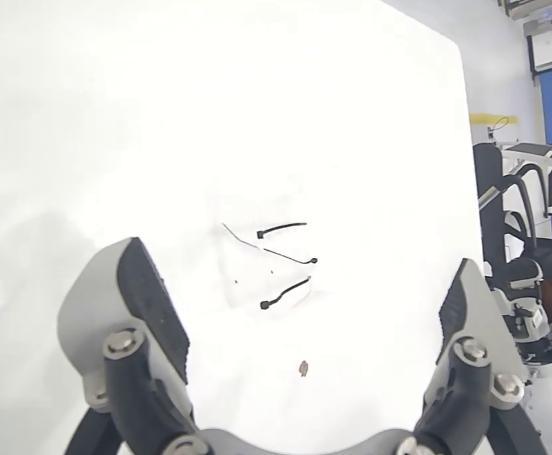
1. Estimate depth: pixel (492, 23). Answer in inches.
127.1 inches
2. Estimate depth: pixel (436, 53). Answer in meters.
0.510 meters
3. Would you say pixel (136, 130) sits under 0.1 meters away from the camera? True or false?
false
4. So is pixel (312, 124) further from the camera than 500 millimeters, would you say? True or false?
false
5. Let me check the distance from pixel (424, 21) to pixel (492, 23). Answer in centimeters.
190.4 centimeters
